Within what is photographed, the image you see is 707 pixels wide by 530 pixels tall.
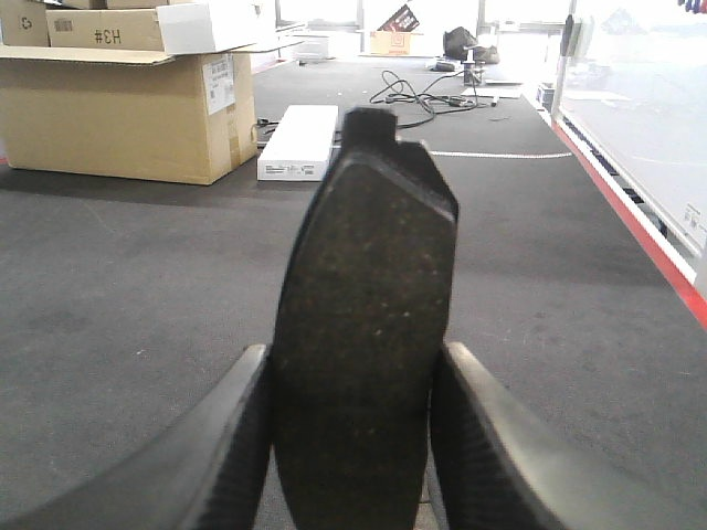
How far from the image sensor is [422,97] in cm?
200.2

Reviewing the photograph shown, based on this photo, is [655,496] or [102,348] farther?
[102,348]

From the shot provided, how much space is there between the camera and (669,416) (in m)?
0.491

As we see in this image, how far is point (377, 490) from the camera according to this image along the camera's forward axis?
0.424ft

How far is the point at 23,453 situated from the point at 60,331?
0.184 metres

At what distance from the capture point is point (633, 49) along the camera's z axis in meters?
1.093

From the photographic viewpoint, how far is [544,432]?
0.277 feet

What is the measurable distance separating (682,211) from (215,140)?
31.86 inches

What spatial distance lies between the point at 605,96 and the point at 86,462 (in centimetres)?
125.8

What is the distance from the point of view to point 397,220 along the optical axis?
0.110 meters

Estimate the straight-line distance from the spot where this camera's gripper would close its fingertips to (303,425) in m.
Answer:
0.015

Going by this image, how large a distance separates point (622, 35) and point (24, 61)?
1197 mm

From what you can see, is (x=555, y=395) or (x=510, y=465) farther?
(x=555, y=395)

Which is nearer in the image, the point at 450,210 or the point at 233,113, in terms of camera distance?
the point at 450,210

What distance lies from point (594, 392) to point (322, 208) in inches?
19.47

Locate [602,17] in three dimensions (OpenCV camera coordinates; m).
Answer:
(0.611, -0.562, 1.345)

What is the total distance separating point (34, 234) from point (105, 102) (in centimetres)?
31.5

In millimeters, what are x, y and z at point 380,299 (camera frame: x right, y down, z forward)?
(6, 11, 112)

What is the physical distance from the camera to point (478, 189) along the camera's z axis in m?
1.070

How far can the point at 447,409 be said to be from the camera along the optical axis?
108mm

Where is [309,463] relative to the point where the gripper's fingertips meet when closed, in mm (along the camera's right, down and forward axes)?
(-10, 20, 7)

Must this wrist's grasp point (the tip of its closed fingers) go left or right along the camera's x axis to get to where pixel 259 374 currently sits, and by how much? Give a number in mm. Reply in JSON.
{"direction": "left", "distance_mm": 17}

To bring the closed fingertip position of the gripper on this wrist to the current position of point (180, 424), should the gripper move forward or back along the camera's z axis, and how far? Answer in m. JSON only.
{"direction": "back", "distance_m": 0.038}

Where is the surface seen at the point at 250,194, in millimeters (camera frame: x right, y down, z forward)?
(-190, -98, 1026)

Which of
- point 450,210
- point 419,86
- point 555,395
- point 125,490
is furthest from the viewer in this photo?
point 419,86

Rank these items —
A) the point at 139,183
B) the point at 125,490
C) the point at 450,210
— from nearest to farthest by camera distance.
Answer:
the point at 125,490 → the point at 450,210 → the point at 139,183

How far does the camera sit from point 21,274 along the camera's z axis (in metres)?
0.733
